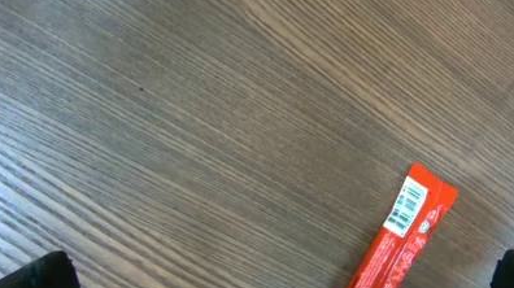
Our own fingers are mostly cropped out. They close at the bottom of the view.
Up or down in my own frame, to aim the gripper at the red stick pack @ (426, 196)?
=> down
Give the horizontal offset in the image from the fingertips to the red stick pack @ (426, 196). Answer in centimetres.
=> 8.3 centimetres right
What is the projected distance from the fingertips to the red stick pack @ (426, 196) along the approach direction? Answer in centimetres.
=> about 13.8 centimetres
